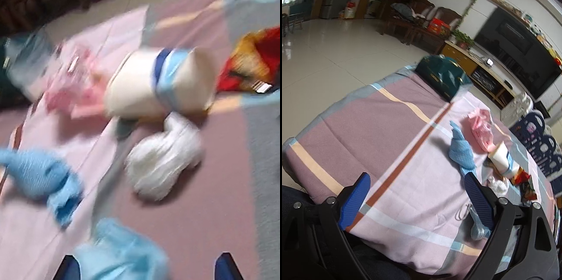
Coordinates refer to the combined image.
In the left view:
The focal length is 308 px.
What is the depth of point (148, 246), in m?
0.16
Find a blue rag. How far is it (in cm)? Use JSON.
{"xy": [40, 174], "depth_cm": 25.9}
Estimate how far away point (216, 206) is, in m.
0.21
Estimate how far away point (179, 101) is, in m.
0.24
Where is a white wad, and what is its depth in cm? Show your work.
Pixel: (162, 159)
Opposite edges: (132, 189), (194, 126)
Apparent span = sqrt((194 - 132)^2 + (189 - 126)^2) = 88 px
True span: about 6.5 cm
Distance from the camera = focal length * true span / apparent span = 308 * 6.5 / 88 = 22.8 cm
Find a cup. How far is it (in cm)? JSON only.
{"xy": [160, 89], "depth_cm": 24.0}
